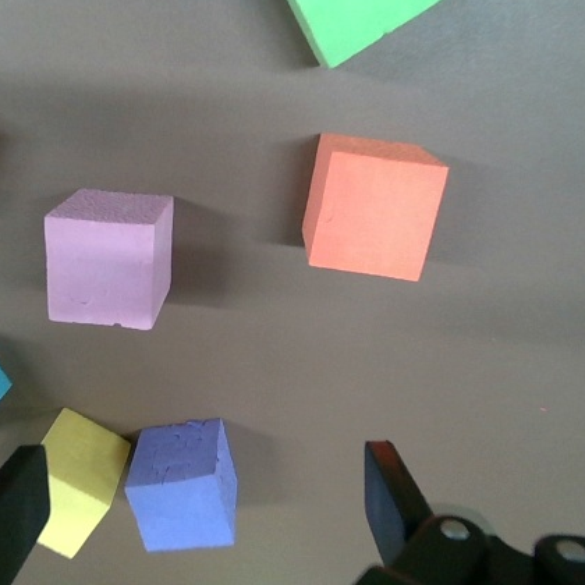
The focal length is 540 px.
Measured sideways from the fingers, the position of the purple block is 2.6cm left.
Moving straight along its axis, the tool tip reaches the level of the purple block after 16.9cm.
